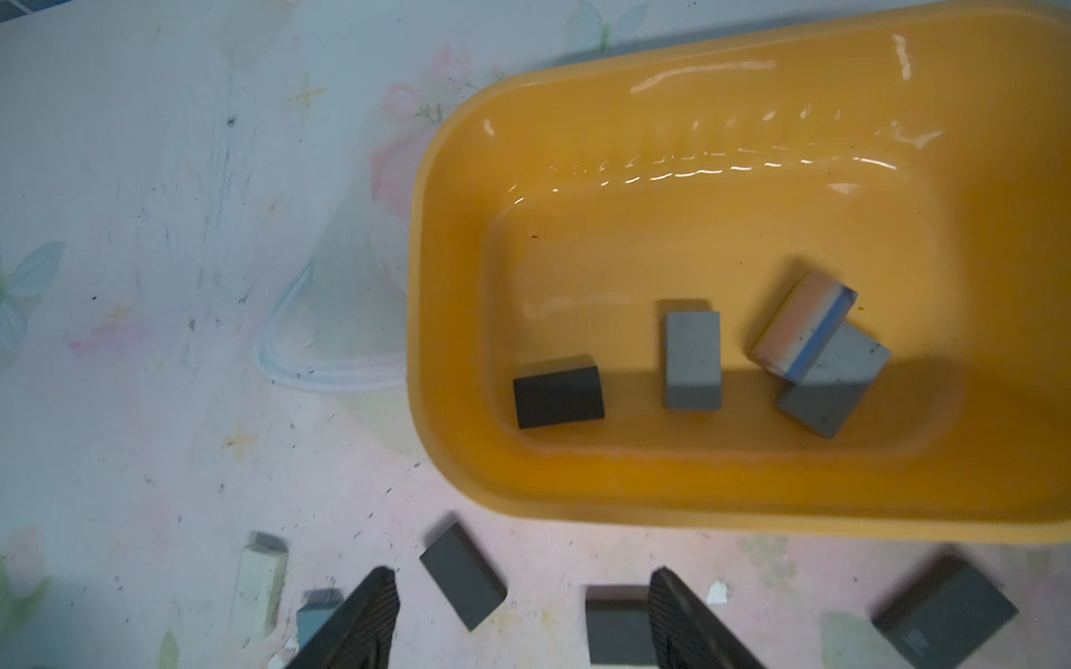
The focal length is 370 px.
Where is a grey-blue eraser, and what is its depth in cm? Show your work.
Position in the image: (827, 393)
Edge pixels: (802, 422), (865, 334)
Size in the image = sqrt((865 - 802)^2 + (422 - 334)^2) = 108 px
Physical size ≈ 4.5 cm
Distance from the camera = focal length * physical size / size in the image = 370 * 4.5 / 108 = 15.4 cm
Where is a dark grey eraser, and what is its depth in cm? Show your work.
Position in the image: (693, 328)
Edge pixels: (665, 360), (720, 360)
Size in the image = 720 - 665 = 55 px
Physical size ≈ 2.5 cm
Distance from the camera = focal length * physical size / size in the image = 370 * 2.5 / 55 = 16.8 cm
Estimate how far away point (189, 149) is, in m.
0.27
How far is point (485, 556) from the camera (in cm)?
20.1
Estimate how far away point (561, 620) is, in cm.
19.1
